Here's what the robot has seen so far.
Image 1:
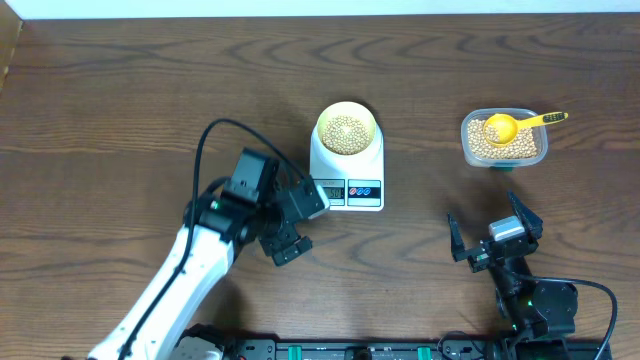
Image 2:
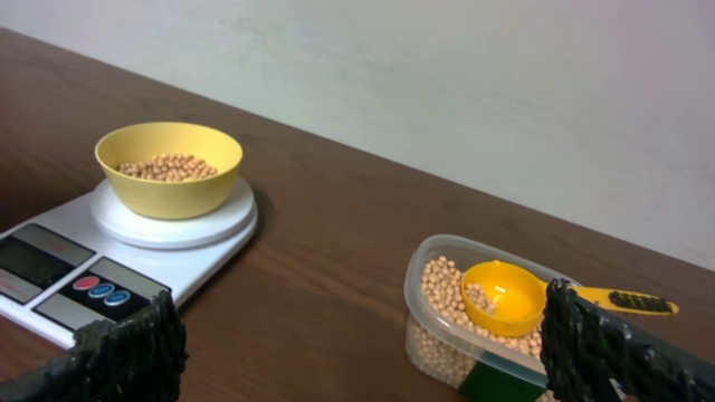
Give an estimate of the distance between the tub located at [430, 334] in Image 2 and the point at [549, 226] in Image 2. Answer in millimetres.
383 millimeters
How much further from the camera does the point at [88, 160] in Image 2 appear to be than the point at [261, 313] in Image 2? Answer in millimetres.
132 millimeters
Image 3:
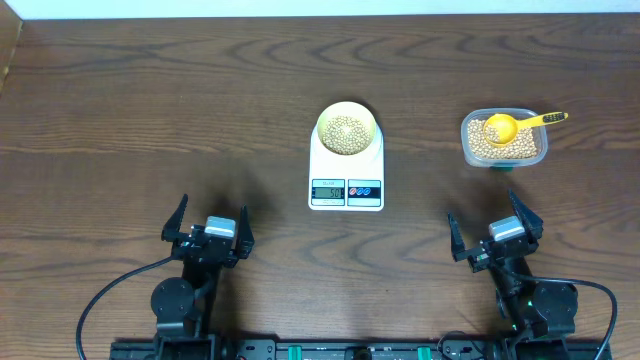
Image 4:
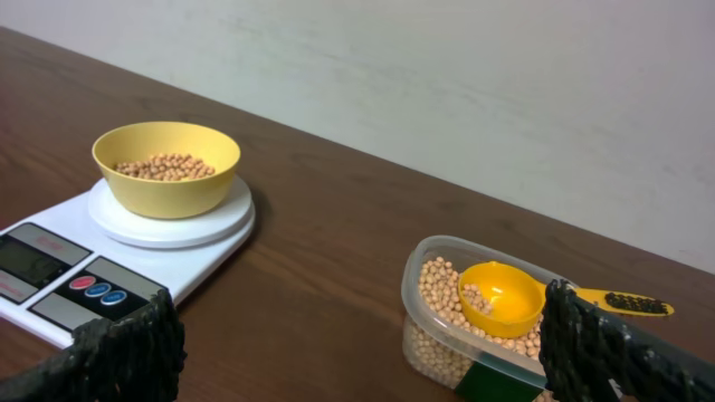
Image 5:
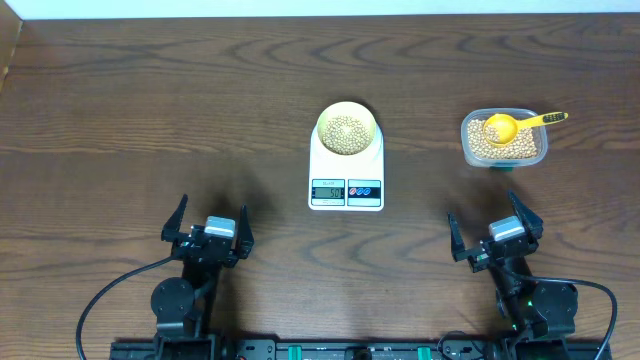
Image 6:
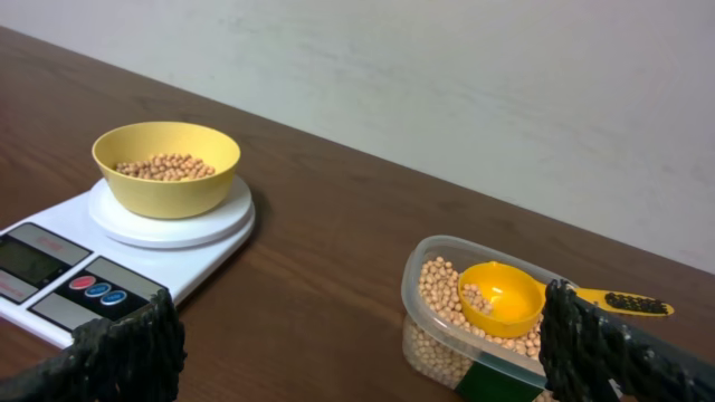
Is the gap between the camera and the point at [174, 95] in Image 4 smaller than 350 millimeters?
Nope
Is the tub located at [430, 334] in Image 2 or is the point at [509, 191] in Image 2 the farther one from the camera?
The point at [509, 191] in Image 2
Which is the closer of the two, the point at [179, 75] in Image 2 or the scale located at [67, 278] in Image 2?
The scale located at [67, 278] in Image 2
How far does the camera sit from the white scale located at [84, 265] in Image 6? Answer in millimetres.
274 millimeters
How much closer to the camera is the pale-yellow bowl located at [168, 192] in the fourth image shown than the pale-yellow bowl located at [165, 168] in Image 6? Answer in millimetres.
67 millimeters
